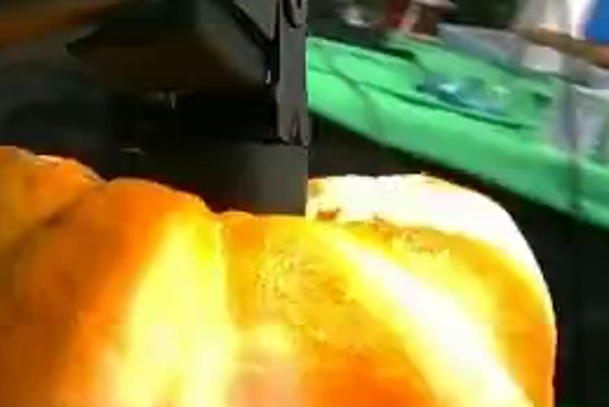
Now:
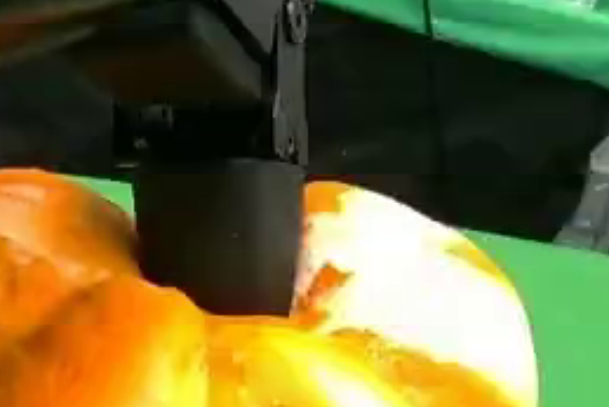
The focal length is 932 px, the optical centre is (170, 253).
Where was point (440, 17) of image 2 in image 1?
[588, 199]
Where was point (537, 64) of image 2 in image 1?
out of view
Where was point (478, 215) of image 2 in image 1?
out of view
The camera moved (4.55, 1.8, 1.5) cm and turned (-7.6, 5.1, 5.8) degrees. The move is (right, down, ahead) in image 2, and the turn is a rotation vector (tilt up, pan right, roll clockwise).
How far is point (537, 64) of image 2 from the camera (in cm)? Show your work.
In image 1: out of view, so can't triangulate
Depth ≈ 80.7 cm
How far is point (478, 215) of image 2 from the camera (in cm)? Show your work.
In image 1: out of view, so can't triangulate
Depth ≈ 88.1 cm
